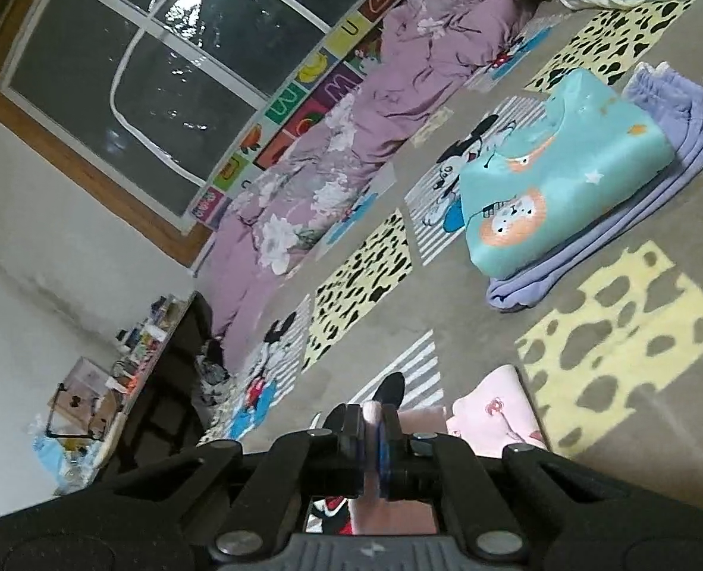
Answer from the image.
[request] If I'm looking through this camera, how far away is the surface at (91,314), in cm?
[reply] Roughly 205.3 centimeters.
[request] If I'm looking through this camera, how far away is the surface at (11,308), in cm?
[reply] Roughly 180.0 centimeters.
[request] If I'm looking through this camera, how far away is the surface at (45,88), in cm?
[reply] Roughly 153.0 centimeters.
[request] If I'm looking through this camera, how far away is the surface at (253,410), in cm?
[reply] Roughly 82.2 centimeters.
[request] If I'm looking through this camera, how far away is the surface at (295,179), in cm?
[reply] Roughly 145.5 centimeters.
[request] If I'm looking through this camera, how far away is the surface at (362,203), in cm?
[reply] Roughly 115.2 centimeters.
